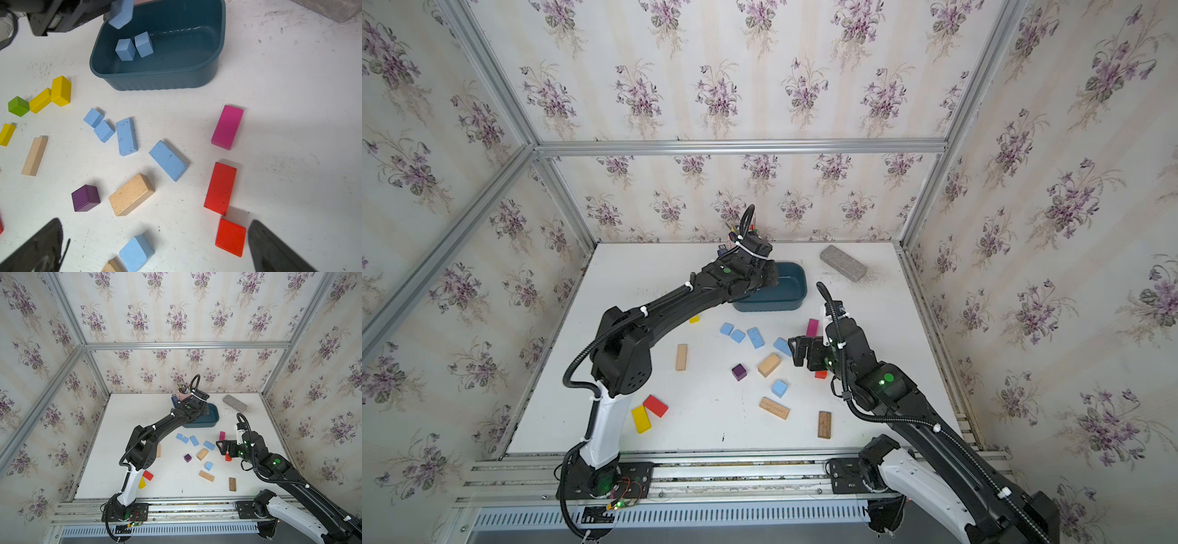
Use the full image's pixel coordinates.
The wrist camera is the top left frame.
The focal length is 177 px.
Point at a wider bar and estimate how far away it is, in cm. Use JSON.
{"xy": [167, 161], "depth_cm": 27.5}
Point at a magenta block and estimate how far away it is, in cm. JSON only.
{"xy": [226, 126], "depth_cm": 26.6}
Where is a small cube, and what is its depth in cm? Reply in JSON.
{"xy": [93, 117], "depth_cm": 35.4}
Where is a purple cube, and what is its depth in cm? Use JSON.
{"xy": [85, 198], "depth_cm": 27.8}
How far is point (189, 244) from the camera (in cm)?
23.9
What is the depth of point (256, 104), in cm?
28.0
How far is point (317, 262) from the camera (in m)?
0.195
